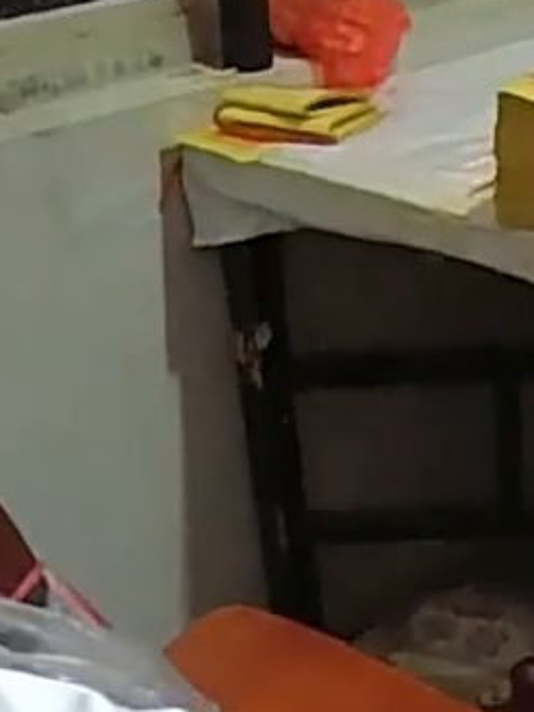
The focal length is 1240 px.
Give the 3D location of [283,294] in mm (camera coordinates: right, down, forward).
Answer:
(21, -76, 1550)

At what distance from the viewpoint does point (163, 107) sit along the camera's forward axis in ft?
4.97

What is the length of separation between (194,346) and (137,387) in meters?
0.16

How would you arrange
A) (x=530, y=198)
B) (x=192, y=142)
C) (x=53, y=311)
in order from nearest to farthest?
(x=530, y=198) < (x=192, y=142) < (x=53, y=311)

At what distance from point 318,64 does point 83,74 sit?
0.31 m

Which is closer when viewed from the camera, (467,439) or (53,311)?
(467,439)

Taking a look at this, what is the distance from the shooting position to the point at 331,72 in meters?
1.65

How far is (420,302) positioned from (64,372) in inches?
26.56

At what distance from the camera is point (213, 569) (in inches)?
76.22

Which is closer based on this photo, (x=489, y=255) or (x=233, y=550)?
(x=489, y=255)

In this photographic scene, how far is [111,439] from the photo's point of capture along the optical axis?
1.94 metres

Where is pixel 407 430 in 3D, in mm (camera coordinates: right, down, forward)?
(182, 97, 1600)

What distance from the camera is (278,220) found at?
146.4 cm

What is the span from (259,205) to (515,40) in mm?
505

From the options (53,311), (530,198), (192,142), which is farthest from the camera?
(53,311)

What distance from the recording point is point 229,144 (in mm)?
1484

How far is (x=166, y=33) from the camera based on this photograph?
154.4 cm

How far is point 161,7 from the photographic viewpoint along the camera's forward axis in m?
1.53

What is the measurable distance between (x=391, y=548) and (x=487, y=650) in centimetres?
26.6

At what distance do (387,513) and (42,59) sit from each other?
0.76 meters

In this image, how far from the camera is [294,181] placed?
4.655ft

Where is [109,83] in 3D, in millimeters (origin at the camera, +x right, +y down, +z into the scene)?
(-196, -343, 1608)
